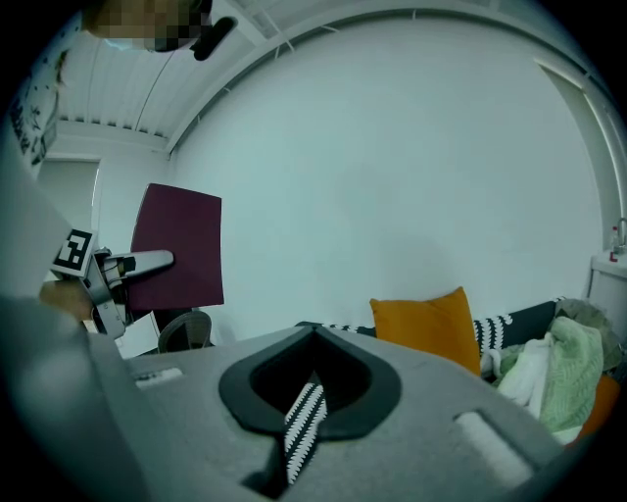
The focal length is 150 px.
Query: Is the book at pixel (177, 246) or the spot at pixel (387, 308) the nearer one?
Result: The book at pixel (177, 246).
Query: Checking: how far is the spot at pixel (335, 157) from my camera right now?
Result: 0.600 metres.
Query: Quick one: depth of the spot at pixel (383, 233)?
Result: 0.551 metres.
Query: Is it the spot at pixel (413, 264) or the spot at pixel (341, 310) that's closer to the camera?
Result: The spot at pixel (413, 264).
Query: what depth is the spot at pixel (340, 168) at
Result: 0.597 metres.
